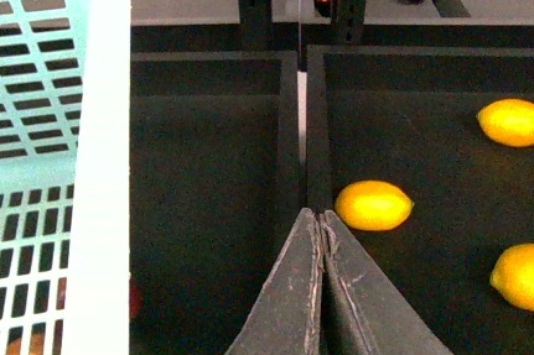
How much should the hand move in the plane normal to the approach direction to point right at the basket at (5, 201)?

215 mm left, 172 mm down.

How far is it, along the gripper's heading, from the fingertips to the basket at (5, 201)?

214 mm.

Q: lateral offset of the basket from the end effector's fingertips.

215 mm left.

